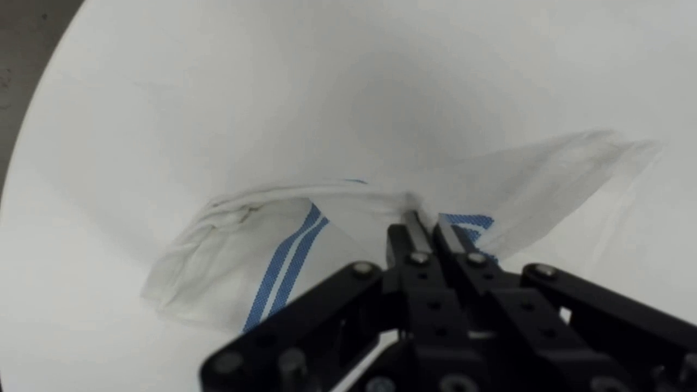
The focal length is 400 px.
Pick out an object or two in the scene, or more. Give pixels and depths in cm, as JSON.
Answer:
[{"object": "cloth", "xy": [217, 271], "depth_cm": 31.4}]

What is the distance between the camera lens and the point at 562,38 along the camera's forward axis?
302 millimetres

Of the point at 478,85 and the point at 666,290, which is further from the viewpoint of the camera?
the point at 666,290

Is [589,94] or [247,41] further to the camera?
[589,94]

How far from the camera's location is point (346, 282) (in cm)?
11.4

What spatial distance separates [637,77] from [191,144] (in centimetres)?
34.7

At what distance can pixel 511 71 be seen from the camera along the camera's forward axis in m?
0.303

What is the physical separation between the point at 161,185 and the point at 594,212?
1.134 feet

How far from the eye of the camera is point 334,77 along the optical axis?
291 mm

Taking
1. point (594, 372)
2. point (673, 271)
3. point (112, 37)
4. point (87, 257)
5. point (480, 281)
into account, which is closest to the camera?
point (594, 372)

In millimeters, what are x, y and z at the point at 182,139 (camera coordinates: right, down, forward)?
(-121, -42, 291)

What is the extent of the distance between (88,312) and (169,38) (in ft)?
0.721

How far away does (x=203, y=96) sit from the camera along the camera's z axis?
28.6 centimetres

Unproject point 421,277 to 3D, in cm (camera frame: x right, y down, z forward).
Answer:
(2.2, 2.4, 11.9)

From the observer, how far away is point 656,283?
1.171 ft

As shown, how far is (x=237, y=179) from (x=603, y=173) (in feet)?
0.938

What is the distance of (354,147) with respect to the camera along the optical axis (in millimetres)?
303

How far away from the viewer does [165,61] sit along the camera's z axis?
0.279m
